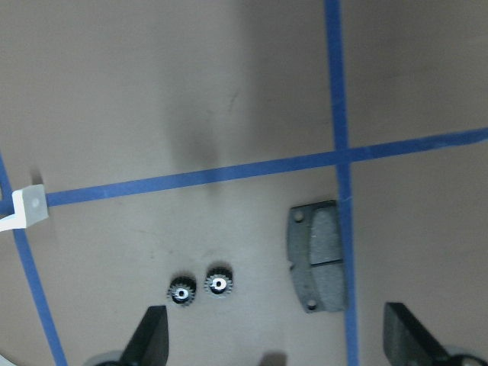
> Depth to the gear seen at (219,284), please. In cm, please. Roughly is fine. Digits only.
27
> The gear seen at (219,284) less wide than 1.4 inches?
Yes.
